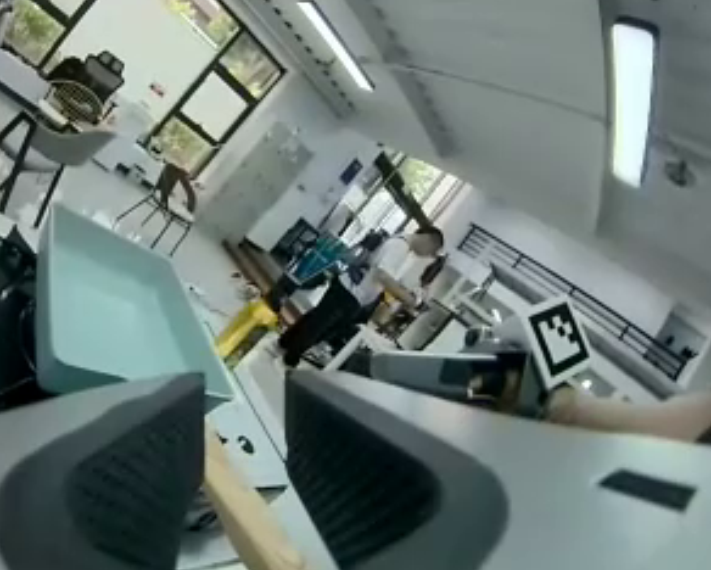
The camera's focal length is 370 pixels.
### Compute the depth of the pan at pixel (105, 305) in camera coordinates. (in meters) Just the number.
0.29

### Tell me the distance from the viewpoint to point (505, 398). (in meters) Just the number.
0.29

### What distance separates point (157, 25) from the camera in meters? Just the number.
2.97

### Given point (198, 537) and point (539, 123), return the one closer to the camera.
point (198, 537)

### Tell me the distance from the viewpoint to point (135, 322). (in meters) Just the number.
0.31

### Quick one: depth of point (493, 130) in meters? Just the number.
3.32

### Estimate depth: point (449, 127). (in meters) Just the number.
3.84

